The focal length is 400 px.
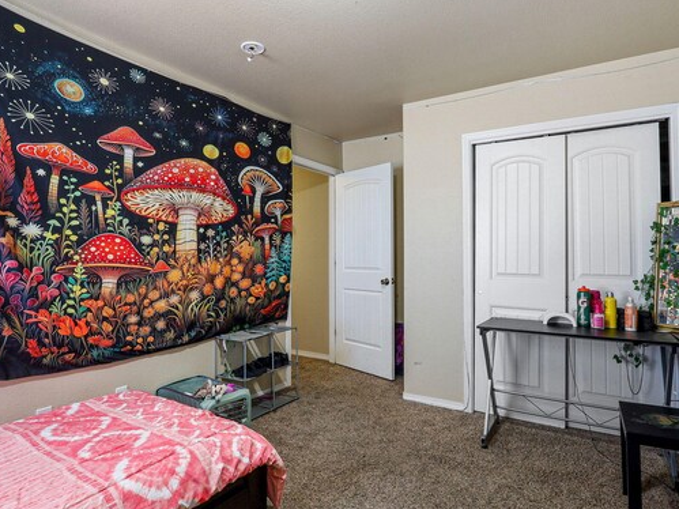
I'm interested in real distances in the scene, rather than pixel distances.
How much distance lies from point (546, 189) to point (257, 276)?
2334 mm

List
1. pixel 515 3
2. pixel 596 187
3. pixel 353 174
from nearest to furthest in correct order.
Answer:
pixel 515 3 → pixel 596 187 → pixel 353 174

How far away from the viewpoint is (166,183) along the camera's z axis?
8.62 ft

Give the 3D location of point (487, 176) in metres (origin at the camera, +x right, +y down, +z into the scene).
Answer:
(1.17, -0.62, 3.16)

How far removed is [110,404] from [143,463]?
74cm

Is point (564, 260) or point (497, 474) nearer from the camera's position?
point (497, 474)

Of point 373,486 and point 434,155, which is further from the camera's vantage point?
point 434,155

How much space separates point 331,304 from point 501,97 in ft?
8.81

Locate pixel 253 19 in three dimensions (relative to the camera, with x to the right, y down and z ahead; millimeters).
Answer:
(-472, -1287, 2193)

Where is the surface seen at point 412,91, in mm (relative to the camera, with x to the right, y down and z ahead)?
(582, -1292, 3191)

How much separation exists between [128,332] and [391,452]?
1786 mm

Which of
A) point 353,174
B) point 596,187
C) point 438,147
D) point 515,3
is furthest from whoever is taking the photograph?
point 353,174

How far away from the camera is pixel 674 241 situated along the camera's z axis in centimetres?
245

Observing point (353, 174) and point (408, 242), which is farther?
point (353, 174)

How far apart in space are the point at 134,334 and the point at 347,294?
236cm

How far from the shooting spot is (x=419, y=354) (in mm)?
3385

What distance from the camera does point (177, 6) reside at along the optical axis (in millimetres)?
2068

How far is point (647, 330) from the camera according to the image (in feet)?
8.13

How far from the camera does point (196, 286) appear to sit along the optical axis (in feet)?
9.21

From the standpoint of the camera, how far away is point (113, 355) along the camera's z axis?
2.32 metres

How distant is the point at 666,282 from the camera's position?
246 centimetres

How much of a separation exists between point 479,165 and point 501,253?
2.37 ft

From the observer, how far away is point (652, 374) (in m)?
2.65
